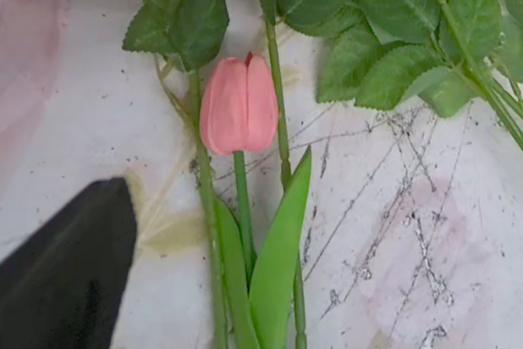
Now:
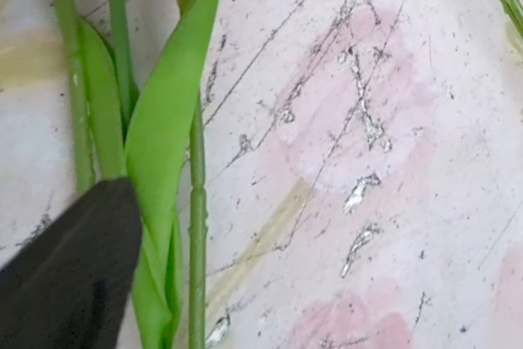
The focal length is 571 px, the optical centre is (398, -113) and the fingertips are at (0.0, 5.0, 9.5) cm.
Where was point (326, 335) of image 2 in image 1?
out of view
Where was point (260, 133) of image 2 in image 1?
[346, 289]
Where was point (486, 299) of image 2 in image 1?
out of view
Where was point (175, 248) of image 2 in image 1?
out of view
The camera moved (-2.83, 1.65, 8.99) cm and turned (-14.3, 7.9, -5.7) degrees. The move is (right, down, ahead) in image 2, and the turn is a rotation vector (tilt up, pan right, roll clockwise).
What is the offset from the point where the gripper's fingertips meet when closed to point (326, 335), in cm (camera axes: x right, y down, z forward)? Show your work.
Same point in image 1: out of view, so can't triangulate
Depth ≈ 21.9 cm
Right of the camera ≈ -2.8 cm
Down from the camera ≈ 16.1 cm
Offset = (right, down, depth) - fingertips = (-2.8, 16.1, 21.9) - (0.0, 5.0, 9.5) = (-2.8, 11.1, 12.4) cm
Between the fingers? no
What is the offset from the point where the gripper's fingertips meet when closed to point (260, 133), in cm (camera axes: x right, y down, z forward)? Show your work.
Same point in image 1: (346, 289)
Lens distortion: small, but non-square pixels can throw off triangulation
Depth ≈ 22.2 cm
Right of the camera ≈ -5.4 cm
Down from the camera ≈ 9.0 cm
Offset = (right, down, depth) - fingertips = (-5.4, 9.0, 22.2) - (0.0, 5.0, 9.5) = (-5.4, 4.0, 12.7) cm
Between the fingers? no
